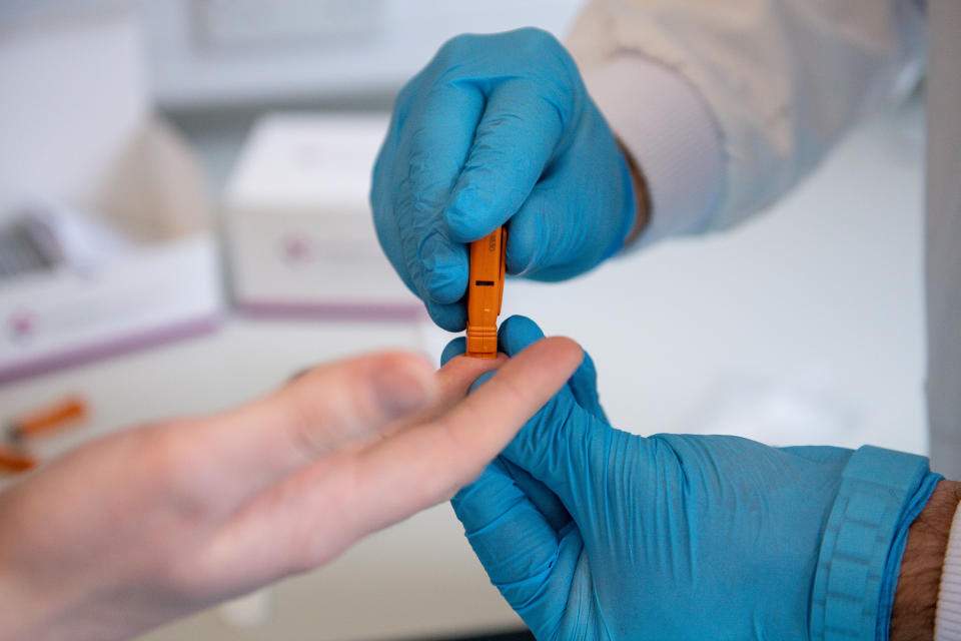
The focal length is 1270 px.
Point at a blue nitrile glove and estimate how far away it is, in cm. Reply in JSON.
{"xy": [497, 167], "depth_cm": 43.5}
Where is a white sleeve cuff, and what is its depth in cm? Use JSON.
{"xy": [664, 139], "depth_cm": 52.9}
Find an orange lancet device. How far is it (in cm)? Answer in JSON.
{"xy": [486, 293], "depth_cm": 43.3}
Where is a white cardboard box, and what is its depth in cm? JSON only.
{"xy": [311, 221], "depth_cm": 68.3}
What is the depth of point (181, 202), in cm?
73.0
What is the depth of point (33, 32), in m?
0.766
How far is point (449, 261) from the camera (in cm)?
43.0
